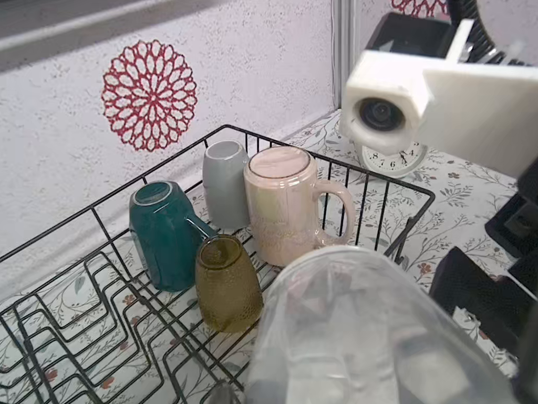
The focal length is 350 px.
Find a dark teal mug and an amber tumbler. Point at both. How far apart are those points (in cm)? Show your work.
Dark teal mug: at (168, 229), depth ≈ 39.2 cm
Amber tumbler: at (228, 289), depth ≈ 35.7 cm
Difference in the image plane ≈ 8.7 cm
Depth difference = 39.2 - 35.7 = 3.5 cm
Distance = √(difference in the image plane² + depth difference²) = √(8.7² + 3.5²) = 9.4 cm
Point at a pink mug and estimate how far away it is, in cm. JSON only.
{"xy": [284, 188], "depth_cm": 37.4}
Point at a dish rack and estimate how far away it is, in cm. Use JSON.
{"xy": [60, 391], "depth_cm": 38.5}
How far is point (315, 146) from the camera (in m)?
0.689
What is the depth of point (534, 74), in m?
0.111
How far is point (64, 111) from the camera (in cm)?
49.8
